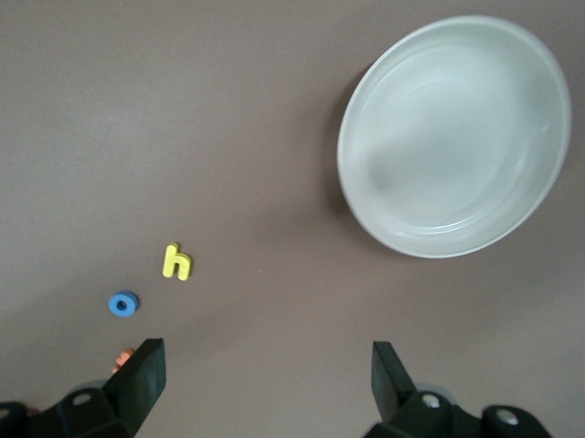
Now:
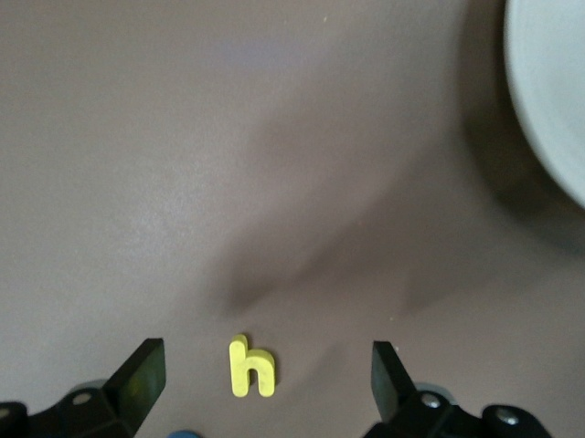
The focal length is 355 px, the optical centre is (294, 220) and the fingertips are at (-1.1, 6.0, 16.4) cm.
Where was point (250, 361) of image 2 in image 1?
[177, 258]
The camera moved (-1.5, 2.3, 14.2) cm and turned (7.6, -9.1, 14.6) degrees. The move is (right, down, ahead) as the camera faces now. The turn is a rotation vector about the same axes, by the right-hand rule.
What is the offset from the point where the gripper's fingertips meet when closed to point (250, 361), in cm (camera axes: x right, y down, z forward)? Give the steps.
Same point in image 1: (177, 258)
Lens distortion: small
Without the rotation = (177, 258) rotated by (-7.6, 9.1, -14.6) degrees = (253, 325)
Shift in y = 325 - 361 = -36 px
Pixels from centre = 325 - 220 = 105 px
Depth = (focal length · move down - pixels from centre · move ahead) / shift = (355 · 2.3 - 105 · 14.2) / (-36) = (816.5 - 1491) / (-36) = -674.5 / (-36) = 18.7 cm
Right of the camera = (x - centre x) · depth / focal length = (250 - 294) · 18.7 / 355 = -2.3 cm
Down from the camera = (y - centre y) · depth / focal length = (361 - 220) · 18.7 / 355 = 7.4 cm
Offset = (right, down, depth) - fingertips = (-2.3, 7.4, 18.7) - (-1.1, 6.0, 16.4) = (-1.2, 1.4, 2.3) cm
Between the fingers? no
